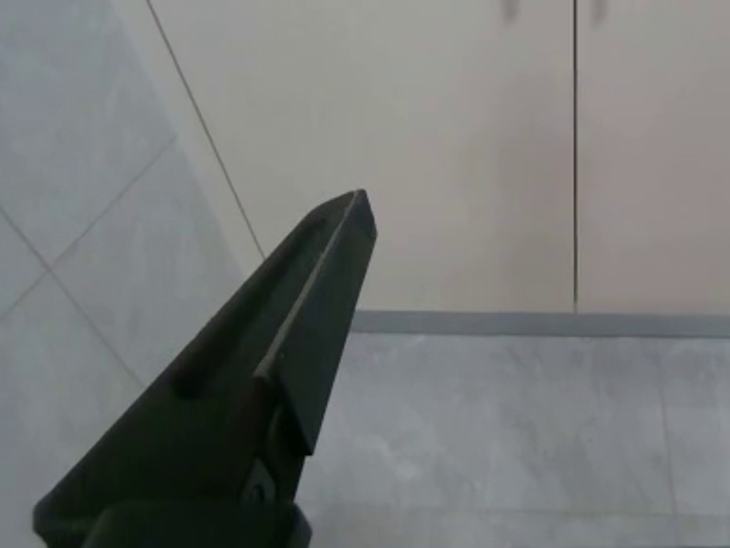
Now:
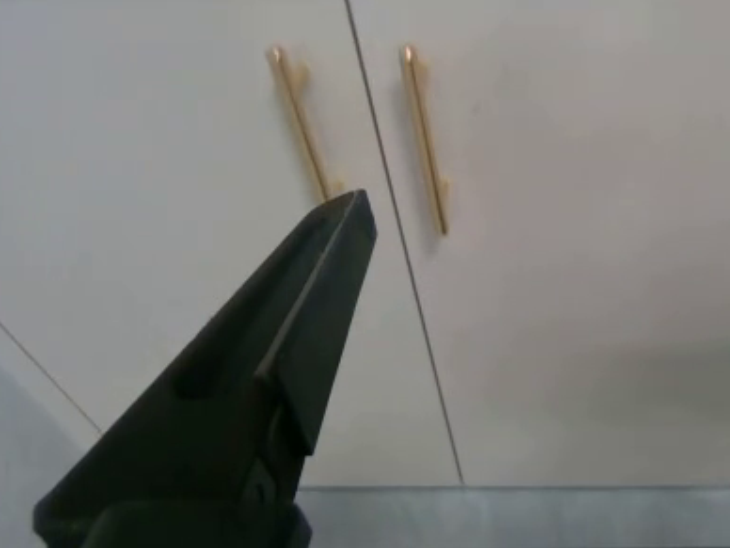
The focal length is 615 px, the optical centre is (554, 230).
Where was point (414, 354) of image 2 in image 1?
[565, 136]
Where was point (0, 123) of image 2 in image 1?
out of view
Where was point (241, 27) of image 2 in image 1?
out of view
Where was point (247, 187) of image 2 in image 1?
out of view
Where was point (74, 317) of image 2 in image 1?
[267, 91]
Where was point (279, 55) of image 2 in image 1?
out of view
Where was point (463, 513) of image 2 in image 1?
[566, 355]
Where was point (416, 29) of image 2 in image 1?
out of view
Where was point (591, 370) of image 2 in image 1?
[722, 155]
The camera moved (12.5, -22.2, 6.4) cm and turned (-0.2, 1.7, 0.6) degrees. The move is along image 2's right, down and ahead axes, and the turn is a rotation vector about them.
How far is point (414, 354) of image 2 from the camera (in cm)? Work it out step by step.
Match in image 1: (565, 136)
Lens distortion: small
With the camera's turn undone = (565, 136) rotated by (0.2, -1.7, -0.6) degrees = (546, 134)
Parallax in y = 134 - 354 = -220 px
Pixels from centre = 134 - 230 = -96 px
Depth = (focal length × move down - pixels from centre × move ahead) / parallax = (615 × (-22.2) - (-96) × 6.4) / (-220) = (-13653 - (-614.4)) / (-220) = -13038.6 / (-220) = 59.3 cm
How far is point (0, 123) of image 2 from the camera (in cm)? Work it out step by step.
Match in image 1: out of view, so can't triangulate
Depth by eye ≈ 41.2 cm
